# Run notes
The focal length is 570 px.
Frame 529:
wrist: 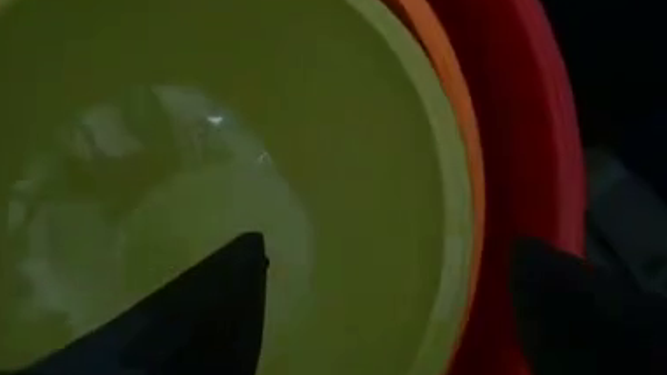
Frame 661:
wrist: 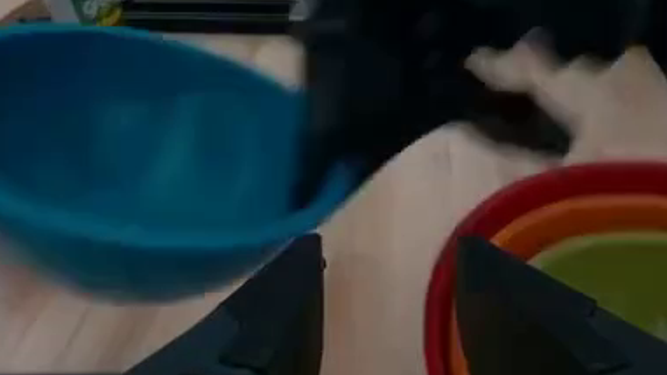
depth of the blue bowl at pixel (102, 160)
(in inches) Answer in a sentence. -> That's 9.6 inches.
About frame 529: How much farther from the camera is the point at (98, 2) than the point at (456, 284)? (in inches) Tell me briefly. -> Estimated 2.1 inches.
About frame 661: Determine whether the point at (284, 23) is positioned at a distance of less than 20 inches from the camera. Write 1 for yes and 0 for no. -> 0
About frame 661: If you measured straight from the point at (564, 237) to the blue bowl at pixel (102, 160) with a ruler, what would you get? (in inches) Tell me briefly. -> About 9.6 inches, straight-line.
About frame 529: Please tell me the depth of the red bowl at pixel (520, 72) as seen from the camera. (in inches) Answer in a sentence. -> It's about 5.8 inches away.
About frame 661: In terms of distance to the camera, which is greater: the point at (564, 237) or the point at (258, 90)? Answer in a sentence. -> It would be the point at (564, 237).
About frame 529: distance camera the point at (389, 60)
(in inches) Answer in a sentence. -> It's 6.0 inches away.
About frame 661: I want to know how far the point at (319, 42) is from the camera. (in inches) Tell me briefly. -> Around 8.4 inches.
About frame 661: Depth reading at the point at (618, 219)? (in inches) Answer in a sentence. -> I'd say 12.6 inches.
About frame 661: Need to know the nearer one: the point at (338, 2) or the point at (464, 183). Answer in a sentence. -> The point at (338, 2) sits closer.
